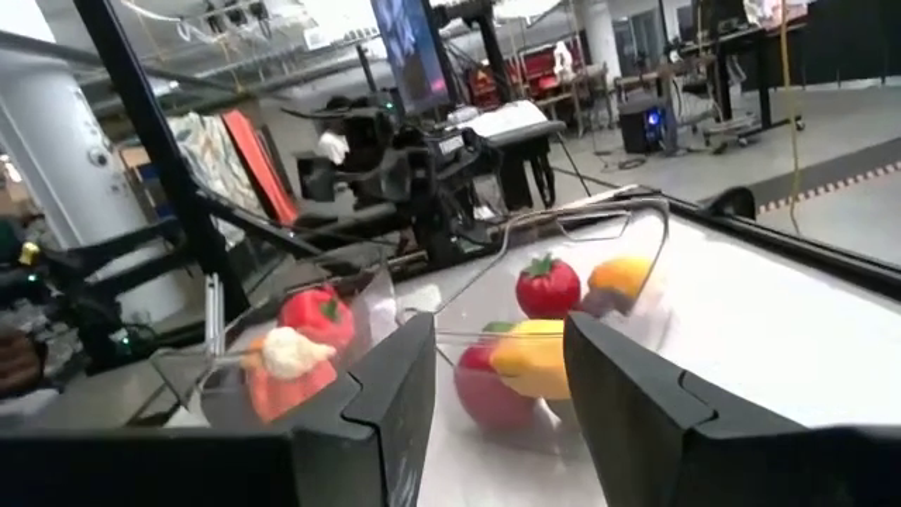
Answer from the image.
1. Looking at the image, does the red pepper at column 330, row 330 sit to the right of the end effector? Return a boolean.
False
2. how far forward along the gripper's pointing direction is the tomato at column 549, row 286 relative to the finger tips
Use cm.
30.2 centimeters.
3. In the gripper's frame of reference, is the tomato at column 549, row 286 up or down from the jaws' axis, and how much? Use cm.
Down 12.5 centimeters.
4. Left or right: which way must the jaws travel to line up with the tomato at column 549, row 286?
Right.
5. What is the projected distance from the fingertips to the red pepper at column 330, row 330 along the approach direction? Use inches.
11.7 inches.
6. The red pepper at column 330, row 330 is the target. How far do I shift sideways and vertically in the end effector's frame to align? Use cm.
Left 13.5 centimeters and down 17.0 centimeters.
